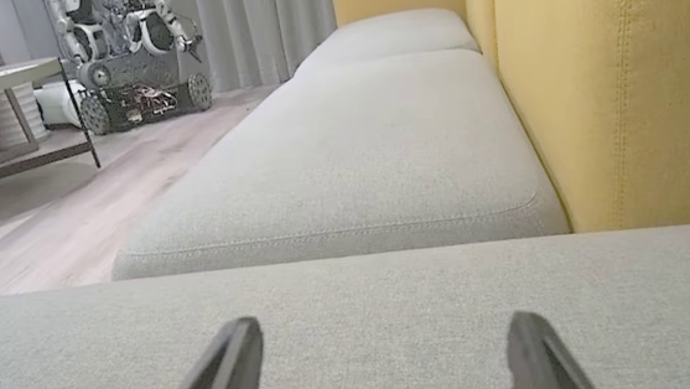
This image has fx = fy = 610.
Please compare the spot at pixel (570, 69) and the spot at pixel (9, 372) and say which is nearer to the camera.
spot at pixel (9, 372)
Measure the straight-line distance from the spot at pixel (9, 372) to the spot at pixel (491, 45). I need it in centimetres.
148.9
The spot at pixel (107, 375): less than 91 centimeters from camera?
Yes.
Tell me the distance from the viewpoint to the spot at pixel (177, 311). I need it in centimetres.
47.4
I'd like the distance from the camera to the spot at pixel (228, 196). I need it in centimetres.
79.5
